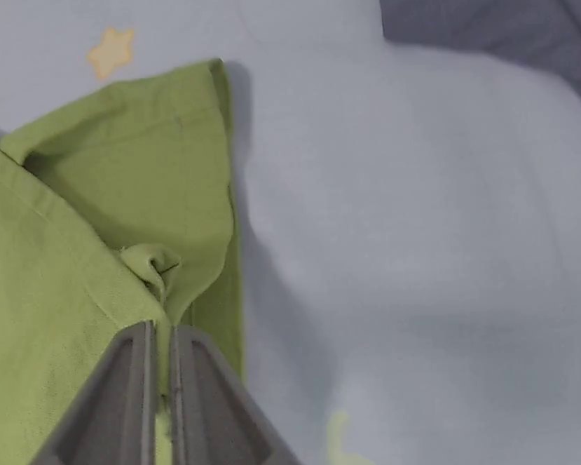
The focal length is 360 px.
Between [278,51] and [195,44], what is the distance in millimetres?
44

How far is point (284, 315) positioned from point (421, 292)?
0.147ft

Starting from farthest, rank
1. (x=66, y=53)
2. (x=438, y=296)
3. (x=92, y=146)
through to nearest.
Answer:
(x=66, y=53), (x=92, y=146), (x=438, y=296)

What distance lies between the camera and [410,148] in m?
0.127

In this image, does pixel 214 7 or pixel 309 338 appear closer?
pixel 309 338

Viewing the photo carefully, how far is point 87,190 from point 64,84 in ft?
0.286

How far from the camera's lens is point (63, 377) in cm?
12.6

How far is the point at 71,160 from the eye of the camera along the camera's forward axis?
0.498 feet

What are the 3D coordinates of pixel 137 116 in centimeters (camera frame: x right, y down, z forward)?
(-6.5, -5.0, 14.2)

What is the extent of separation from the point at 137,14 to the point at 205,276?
0.155 m

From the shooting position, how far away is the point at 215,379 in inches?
3.04

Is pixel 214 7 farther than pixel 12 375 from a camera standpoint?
Yes

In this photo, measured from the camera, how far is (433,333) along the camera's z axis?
0.119m

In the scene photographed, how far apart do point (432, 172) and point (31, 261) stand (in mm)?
168

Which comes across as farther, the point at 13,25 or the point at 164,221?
the point at 13,25

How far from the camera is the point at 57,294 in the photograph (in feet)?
0.442

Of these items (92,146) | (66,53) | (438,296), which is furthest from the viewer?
(66,53)

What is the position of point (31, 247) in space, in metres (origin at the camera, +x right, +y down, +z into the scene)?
(-0.117, 0.013, 0.141)

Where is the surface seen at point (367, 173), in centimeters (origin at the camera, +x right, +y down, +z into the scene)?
(2.7, -1.9, 13.0)

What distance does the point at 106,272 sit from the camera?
4.87 inches

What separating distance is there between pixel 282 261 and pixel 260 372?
39mm

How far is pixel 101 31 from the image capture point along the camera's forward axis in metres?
0.176

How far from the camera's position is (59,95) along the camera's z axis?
175mm
